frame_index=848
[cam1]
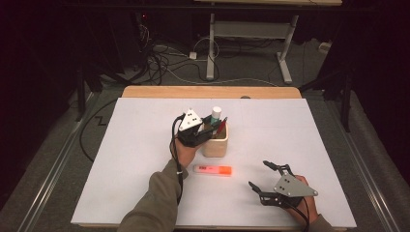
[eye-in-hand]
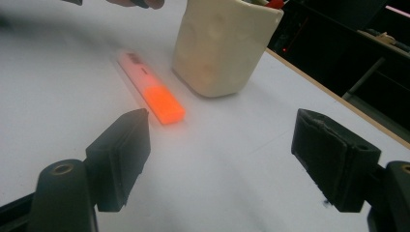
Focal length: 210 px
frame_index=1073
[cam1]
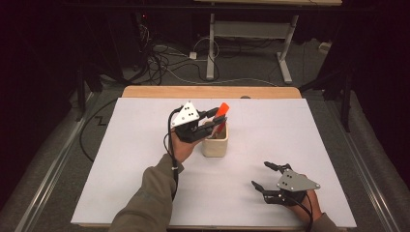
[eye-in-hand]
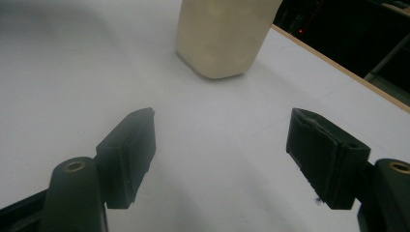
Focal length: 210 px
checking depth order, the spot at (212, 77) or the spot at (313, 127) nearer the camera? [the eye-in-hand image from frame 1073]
The spot at (313, 127) is nearer.
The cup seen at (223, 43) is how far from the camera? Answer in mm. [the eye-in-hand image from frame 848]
198 millimeters.
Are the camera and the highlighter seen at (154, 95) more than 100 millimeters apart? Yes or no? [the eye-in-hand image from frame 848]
Yes.
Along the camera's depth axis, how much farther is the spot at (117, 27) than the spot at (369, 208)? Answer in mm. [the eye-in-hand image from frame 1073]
Around 212 millimeters deeper.
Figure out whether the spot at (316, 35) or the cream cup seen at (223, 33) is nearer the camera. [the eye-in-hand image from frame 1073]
Going with the cream cup seen at (223, 33).
